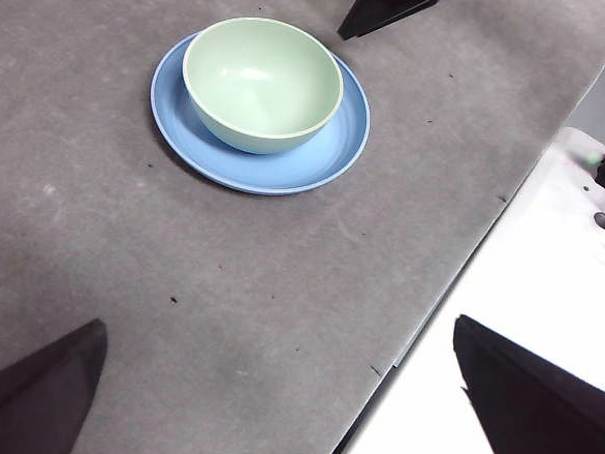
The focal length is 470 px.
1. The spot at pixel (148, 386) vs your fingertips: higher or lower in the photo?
In the photo, the spot at pixel (148, 386) appears lower than the fingertips.
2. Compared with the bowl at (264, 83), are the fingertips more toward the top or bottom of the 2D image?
The fingertips are nearer the bottom of the 2D image than the bowl at (264, 83).
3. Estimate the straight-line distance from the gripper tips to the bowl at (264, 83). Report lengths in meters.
Around 0.377 m, I'd say.
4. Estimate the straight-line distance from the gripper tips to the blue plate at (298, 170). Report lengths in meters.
Around 0.304 m, I'd say.
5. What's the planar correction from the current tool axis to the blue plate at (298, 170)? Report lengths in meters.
The gripper should go 0.014 m to the right and 0.035 m down.
